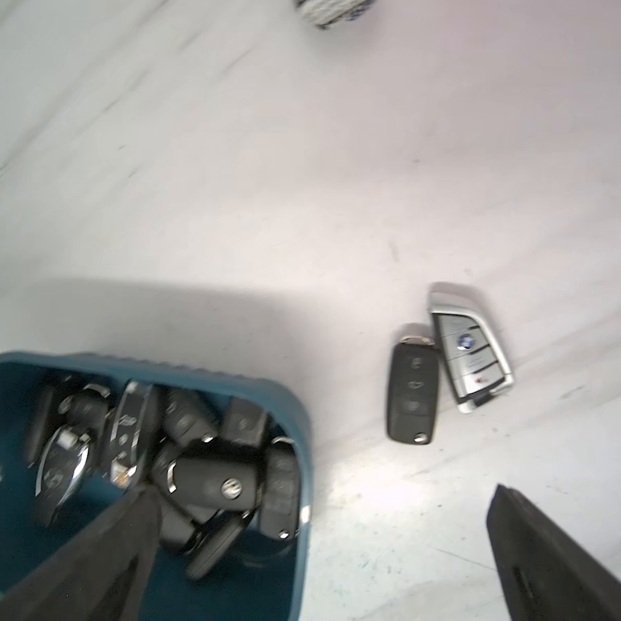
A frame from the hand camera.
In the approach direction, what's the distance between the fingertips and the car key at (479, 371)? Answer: 0.124 meters
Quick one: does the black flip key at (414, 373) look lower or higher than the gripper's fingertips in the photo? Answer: higher
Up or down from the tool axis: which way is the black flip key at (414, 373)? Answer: down
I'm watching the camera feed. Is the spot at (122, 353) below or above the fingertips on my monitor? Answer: above
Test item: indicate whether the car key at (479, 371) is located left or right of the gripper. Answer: right
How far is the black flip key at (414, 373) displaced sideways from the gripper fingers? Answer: right by 0.057 meters
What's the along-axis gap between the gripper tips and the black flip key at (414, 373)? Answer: 0.127 meters
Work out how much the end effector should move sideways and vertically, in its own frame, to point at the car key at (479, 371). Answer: right by 0.099 meters, down by 0.047 meters
